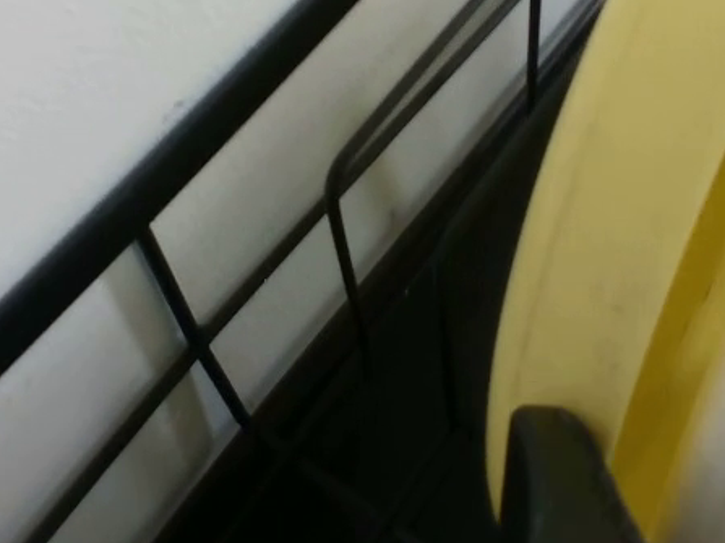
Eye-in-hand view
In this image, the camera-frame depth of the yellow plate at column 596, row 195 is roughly 107 millimetres.
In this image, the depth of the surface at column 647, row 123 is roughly 101 millimetres.
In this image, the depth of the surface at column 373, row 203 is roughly 248 millimetres.
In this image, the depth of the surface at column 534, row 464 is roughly 100 millimetres.
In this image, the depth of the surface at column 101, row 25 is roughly 148 millimetres.
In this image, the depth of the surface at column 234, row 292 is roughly 215 millimetres.
